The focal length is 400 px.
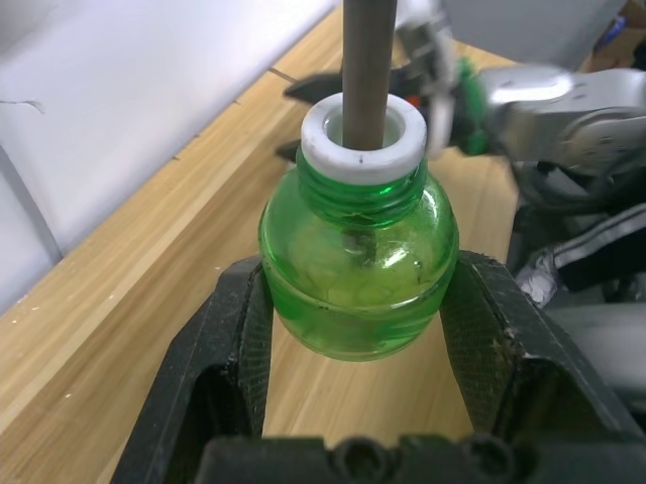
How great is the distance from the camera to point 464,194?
350 mm

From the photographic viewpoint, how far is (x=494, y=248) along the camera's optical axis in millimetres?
320

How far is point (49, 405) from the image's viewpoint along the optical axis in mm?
209

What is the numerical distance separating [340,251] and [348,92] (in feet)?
0.094

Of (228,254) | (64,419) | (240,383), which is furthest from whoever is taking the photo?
(228,254)

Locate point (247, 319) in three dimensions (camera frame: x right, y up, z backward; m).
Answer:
(-0.013, -0.014, -0.072)

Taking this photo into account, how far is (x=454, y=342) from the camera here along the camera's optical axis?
87 mm

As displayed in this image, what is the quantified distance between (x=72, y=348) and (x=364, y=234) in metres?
0.224

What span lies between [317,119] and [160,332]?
208 mm

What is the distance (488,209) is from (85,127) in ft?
1.016

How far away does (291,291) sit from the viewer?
3.24 inches

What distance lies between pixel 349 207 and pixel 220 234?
232 millimetres

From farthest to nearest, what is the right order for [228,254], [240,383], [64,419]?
[228,254] > [64,419] > [240,383]

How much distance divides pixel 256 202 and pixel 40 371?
0.174 meters

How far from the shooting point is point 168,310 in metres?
0.249

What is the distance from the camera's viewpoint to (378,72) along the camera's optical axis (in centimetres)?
6.2

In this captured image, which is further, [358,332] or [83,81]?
[83,81]

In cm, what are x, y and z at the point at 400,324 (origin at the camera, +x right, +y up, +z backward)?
(1.6, -1.8, -8.2)

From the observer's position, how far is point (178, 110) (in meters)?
0.330

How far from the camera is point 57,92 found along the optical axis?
0.729 feet

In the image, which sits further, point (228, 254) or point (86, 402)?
point (228, 254)

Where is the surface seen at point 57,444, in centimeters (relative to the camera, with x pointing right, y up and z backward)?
(-13.3, -10.3, -19.9)

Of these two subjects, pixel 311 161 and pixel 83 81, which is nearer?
pixel 311 161
